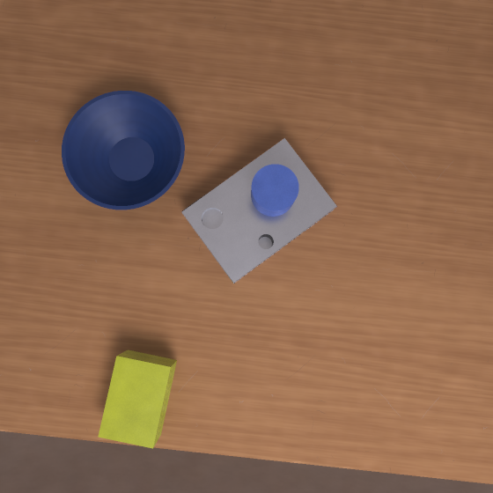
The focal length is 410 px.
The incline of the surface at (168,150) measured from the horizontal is 42°.
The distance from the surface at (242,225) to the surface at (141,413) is 16 centimetres.
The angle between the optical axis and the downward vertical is 6°.
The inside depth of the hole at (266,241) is 2 centimetres.
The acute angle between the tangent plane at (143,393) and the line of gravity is 90°.
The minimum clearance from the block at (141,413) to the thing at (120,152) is 11 centimetres.
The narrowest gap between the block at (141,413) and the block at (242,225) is 8 centimetres.
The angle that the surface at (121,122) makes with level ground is 41°.
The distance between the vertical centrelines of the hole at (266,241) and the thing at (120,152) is 13 centimetres.
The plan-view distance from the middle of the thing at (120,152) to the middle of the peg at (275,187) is 12 centimetres.
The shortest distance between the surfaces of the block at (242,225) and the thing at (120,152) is 2 centimetres.
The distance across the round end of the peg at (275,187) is 3 centimetres.
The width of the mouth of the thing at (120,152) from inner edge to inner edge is 9 centimetres.
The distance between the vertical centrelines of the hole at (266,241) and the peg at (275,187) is 4 centimetres.
